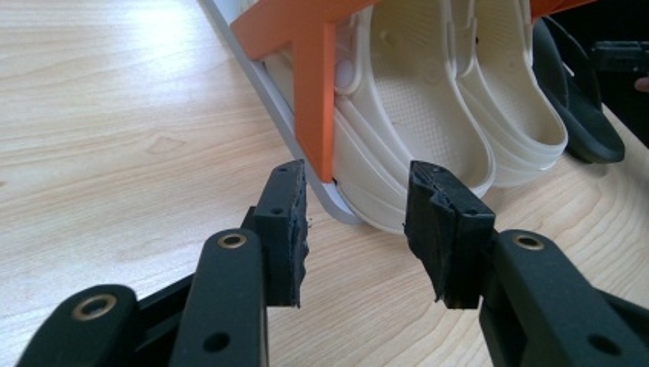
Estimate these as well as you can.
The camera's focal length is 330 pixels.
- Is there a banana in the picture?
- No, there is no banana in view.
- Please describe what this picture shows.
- A black two-jaw gripper reaches over a light wood-grain surface towards cream clogs beside an orange frame piece, with a dark sandal nearby.
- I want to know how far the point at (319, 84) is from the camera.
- about 18.2 centimeters
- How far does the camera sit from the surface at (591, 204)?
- about 33.9 centimeters
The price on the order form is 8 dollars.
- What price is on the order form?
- The price on the order form is 8 dollars.
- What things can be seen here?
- cream clogs, dark sandal, orange frame piece, black gripper jaws
